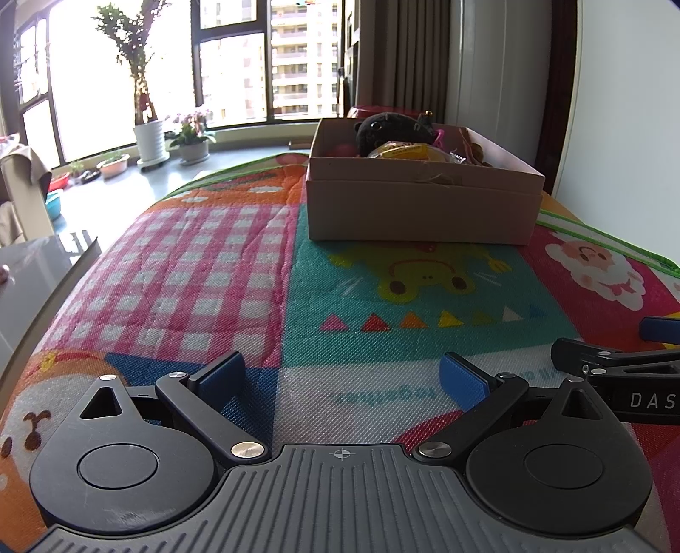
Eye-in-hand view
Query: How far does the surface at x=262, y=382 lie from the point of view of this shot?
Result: About 14.7 cm.
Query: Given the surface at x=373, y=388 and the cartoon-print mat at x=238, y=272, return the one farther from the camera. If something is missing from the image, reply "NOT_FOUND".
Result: The cartoon-print mat at x=238, y=272.
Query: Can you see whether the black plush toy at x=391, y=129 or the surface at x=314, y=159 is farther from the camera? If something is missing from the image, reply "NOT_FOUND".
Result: The black plush toy at x=391, y=129.
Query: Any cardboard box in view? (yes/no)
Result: Yes.
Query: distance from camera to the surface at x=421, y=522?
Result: About 4.2 cm.
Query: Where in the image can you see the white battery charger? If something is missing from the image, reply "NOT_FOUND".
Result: NOT_FOUND
